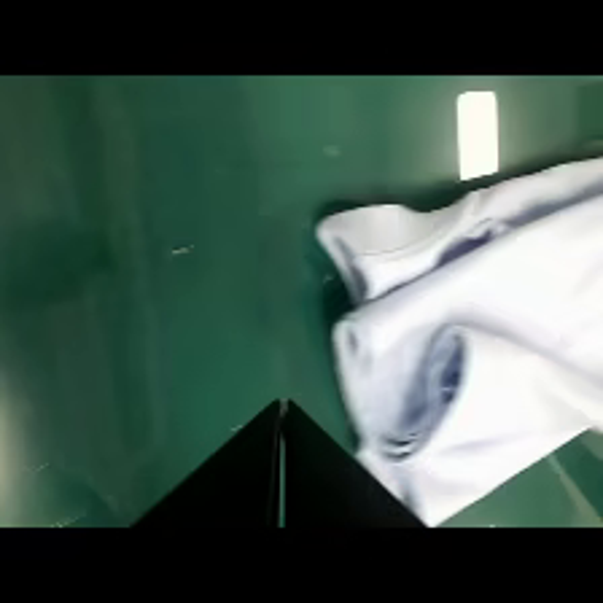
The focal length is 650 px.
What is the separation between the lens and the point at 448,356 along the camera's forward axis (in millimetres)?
348

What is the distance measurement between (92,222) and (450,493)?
0.246 metres

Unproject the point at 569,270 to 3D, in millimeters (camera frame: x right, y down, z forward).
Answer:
(167, -24, 375)

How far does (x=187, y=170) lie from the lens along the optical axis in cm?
30.0

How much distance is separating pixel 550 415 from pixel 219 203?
23.5 centimetres

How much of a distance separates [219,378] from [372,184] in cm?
13.0

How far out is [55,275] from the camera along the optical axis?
28.7cm

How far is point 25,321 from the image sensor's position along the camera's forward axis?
0.286m

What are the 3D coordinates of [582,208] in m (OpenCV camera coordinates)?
(0.173, -0.059, 0.371)

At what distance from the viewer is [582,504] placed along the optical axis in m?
0.465

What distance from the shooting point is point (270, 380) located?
0.341 meters

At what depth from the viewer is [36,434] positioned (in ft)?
0.982

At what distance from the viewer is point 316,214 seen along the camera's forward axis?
0.332m

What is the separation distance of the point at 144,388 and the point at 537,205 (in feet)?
0.789

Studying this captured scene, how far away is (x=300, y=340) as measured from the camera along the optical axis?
0.344 meters

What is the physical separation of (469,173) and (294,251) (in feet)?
0.378

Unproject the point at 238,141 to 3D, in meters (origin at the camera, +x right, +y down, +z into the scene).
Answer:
(-0.020, -0.081, 0.307)

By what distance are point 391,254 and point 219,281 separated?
0.091m
